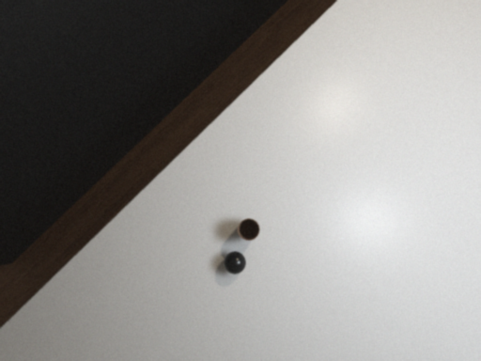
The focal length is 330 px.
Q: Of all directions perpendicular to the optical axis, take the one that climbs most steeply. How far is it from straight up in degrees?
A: 82
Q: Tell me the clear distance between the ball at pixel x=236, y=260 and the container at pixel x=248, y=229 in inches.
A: 1.0
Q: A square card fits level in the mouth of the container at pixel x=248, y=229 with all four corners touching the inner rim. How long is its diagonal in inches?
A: 1.4
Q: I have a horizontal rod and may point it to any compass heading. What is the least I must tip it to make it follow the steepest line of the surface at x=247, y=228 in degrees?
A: 0
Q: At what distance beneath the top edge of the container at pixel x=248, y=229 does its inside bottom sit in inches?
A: 1.8
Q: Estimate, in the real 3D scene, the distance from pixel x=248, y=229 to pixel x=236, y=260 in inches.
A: 2.6
